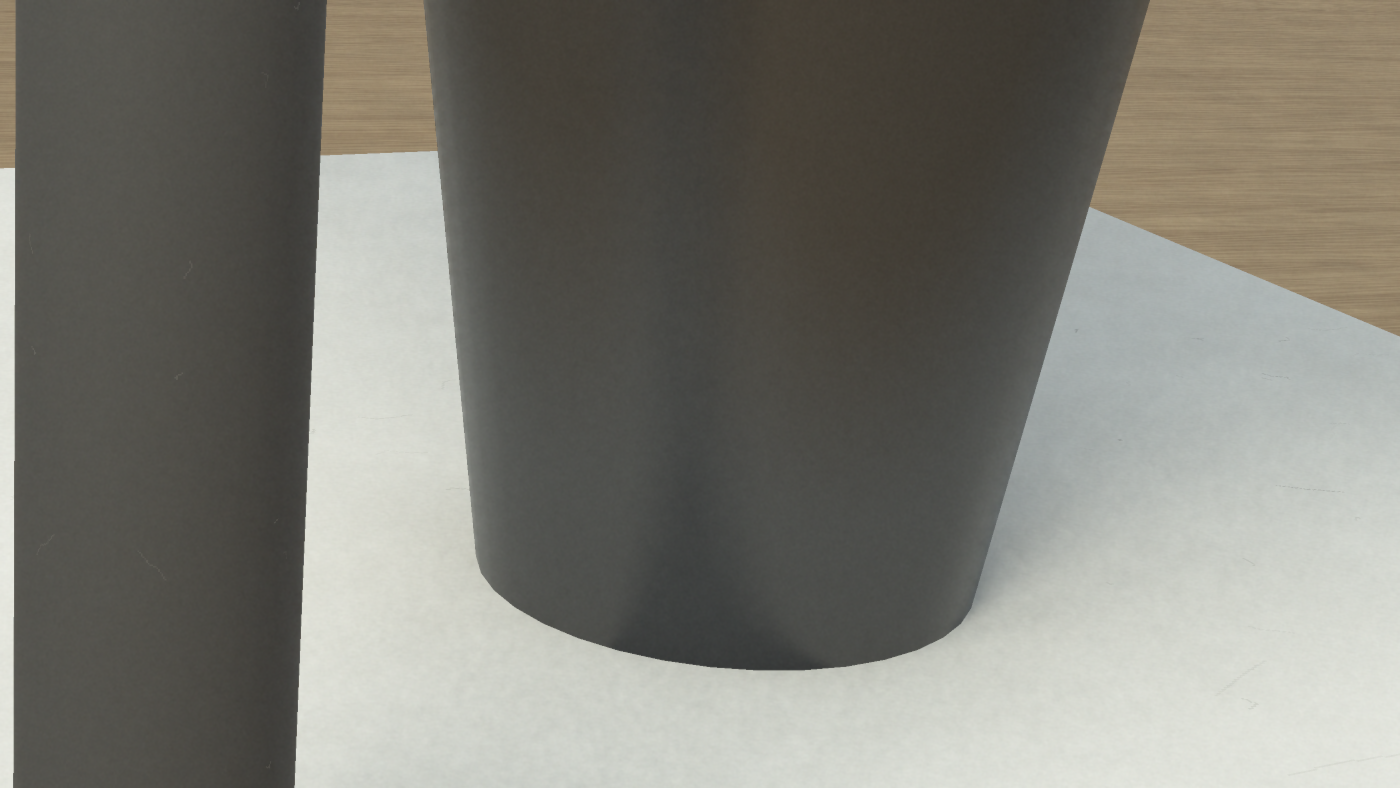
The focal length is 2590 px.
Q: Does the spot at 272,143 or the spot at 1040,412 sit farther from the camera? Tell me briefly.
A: I think the spot at 1040,412.
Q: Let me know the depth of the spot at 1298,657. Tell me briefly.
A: 28.1 cm, roughly.
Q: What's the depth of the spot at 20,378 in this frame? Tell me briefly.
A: About 16.3 cm.
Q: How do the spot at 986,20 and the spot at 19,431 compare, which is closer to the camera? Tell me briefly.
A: The spot at 19,431 is closer.
